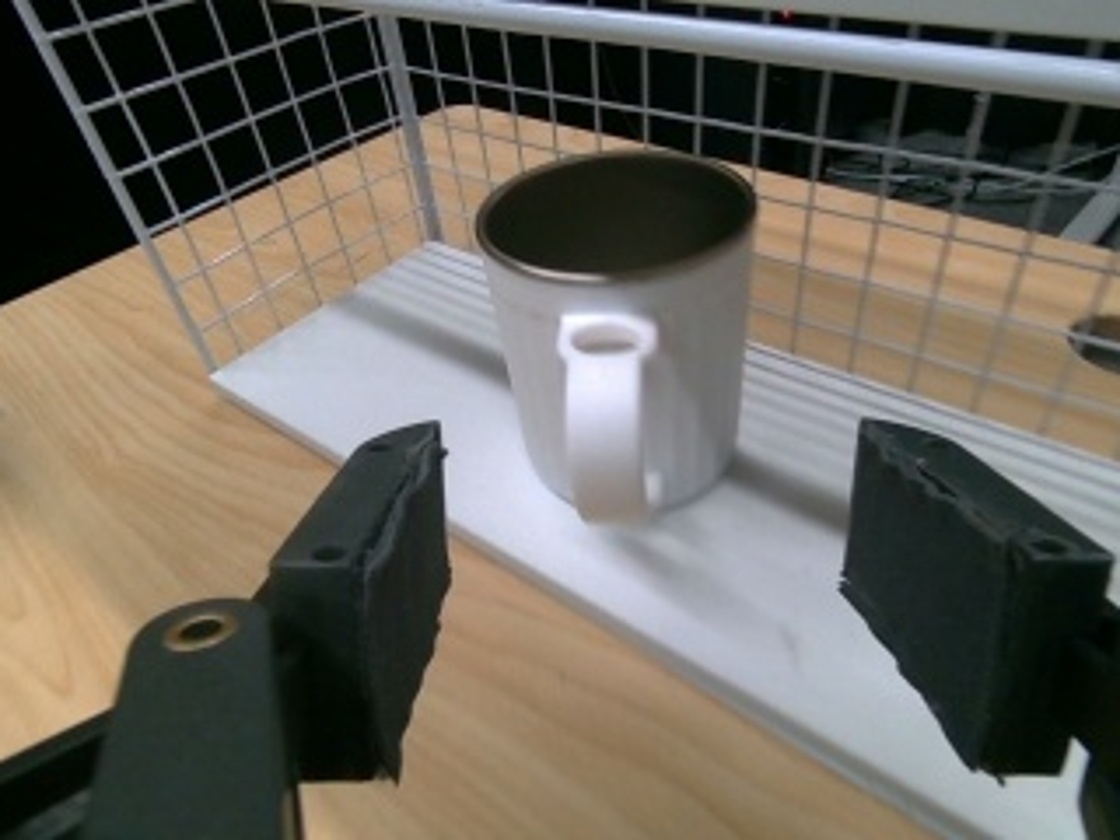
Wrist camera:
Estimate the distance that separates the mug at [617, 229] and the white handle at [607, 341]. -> Estimated: 8.7 cm.
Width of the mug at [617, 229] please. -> 7.5 cm wide.
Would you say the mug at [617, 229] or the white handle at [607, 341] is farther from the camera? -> The mug is the farther one.
